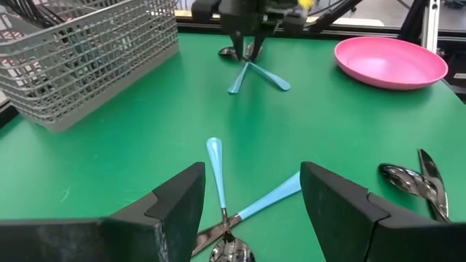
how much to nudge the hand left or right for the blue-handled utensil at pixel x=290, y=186 right by 0.053 m
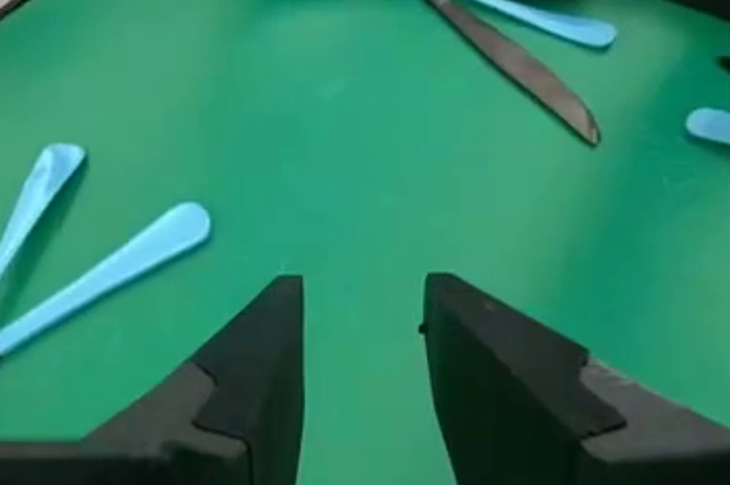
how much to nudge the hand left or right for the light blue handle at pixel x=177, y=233 left by 0.063 m
